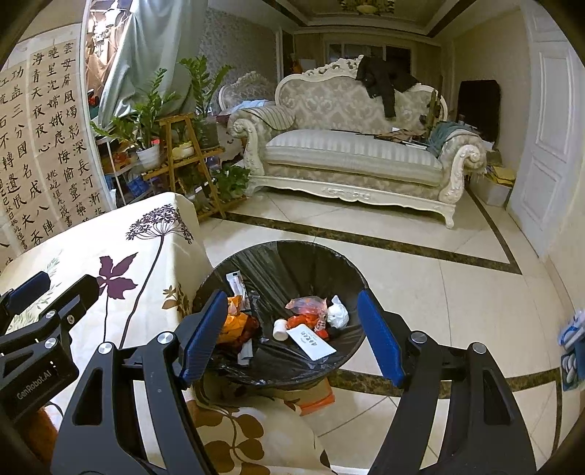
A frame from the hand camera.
[request] How far is the spot at x=269, y=159 from me, looking through this camera? (Unit: feet) Reply in plain English.
[reply] Maybe 5.2 feet.
[request] How far is the black-lined round bin seen at x=313, y=262 from me, looking through this camera? (Unit: feet) Reply in plain English.
[reply] Maybe 1.4 feet.
[request] How far is the spot at x=389, y=260 from me, looking through this camera? (Unit: feet) Reply in plain English.
[reply] Maybe 3.8 feet.
[request] How far is the spot at x=382, y=267 from me, looking through this camera? (Unit: feet) Reply in plain English.
[reply] Maybe 3.7 feet.
[request] How far is the spot at x=429, y=305 from me, looking through this camera? (Unit: feet) Reply in plain English.
[reply] Maybe 2.9 feet.
[request] How far is the spot at x=360, y=166 from me, looking through this camera? (Unit: feet) Reply in plain English.
[reply] Maybe 4.5 feet.
[request] Checking: how far is the spot at x=246, y=115 from my camera right now? (Unit: feet) Reply in plain English.
[reply] The depth is 4.8 feet.
